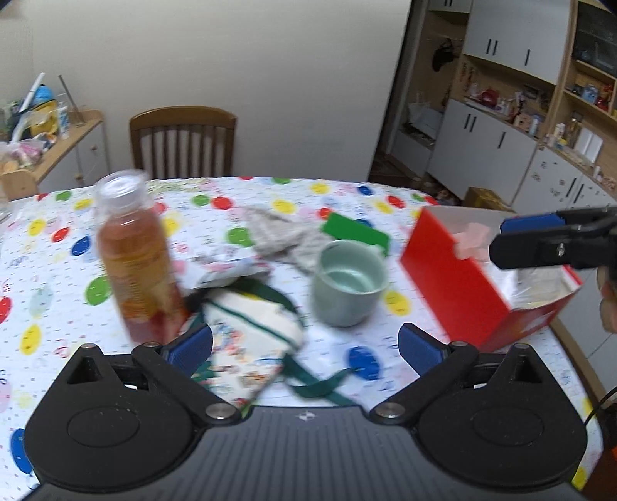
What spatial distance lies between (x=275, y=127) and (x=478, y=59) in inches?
76.12

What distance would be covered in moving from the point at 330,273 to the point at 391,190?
381mm

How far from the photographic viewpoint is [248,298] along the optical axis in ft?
1.002

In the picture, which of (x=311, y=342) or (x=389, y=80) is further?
(x=389, y=80)

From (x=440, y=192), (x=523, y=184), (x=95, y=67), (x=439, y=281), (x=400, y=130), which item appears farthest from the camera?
(x=400, y=130)

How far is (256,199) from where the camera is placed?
0.516m

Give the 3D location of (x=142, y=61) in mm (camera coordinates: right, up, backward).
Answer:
(-610, 725, -764)

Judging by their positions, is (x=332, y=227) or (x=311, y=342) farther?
(x=332, y=227)

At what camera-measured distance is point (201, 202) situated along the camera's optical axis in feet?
1.581

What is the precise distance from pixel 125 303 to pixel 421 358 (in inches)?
8.65

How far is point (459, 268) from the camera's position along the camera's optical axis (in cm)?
31.9

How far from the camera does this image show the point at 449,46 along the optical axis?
2.099m

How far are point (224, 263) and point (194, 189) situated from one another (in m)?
0.293

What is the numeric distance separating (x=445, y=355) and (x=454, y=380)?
0.021 metres

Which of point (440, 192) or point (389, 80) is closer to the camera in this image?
point (389, 80)

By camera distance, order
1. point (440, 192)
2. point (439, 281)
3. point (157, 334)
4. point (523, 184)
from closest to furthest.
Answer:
point (157, 334) < point (439, 281) < point (523, 184) < point (440, 192)

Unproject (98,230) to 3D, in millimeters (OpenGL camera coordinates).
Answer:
(-150, 19, -169)

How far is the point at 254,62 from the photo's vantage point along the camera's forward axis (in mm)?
920

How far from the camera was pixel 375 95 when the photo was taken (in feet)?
3.777

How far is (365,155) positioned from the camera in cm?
135.8

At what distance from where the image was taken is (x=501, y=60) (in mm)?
1402

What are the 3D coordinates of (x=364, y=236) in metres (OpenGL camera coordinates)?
(0.089, 0.029, -0.427)

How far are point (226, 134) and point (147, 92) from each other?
381 millimetres
